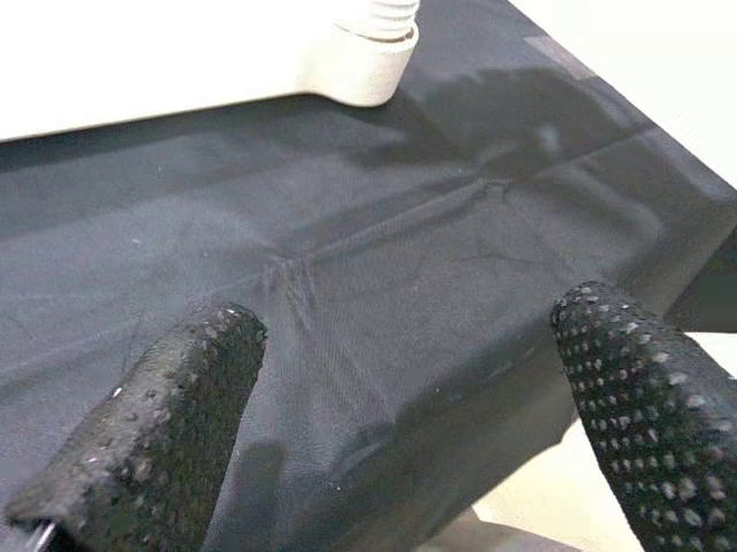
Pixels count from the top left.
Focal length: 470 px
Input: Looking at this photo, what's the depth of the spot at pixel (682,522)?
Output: about 61mm
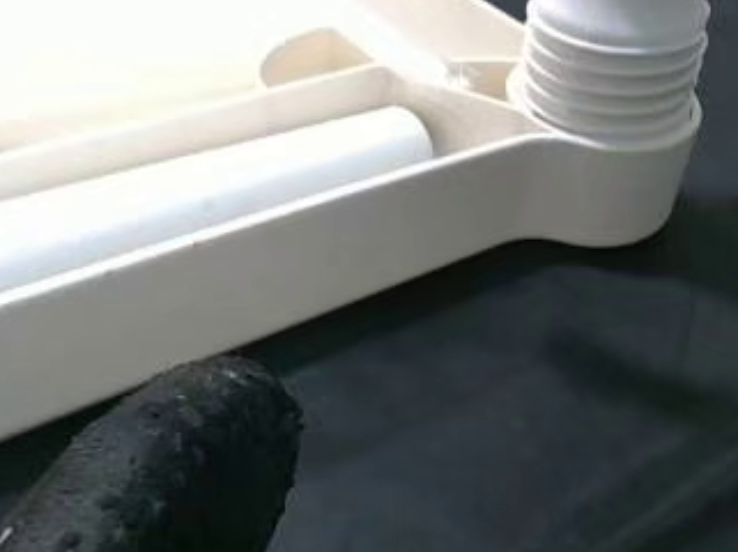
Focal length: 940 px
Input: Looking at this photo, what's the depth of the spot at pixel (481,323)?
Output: about 259mm
